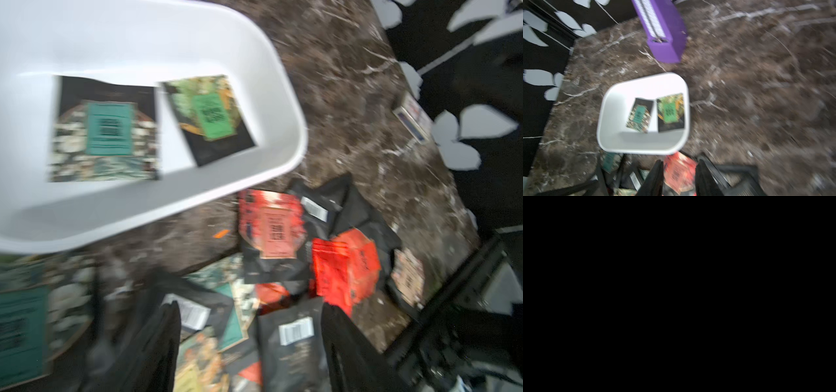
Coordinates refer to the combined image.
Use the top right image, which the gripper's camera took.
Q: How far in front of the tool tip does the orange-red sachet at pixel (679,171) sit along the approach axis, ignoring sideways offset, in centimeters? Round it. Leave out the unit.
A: 9
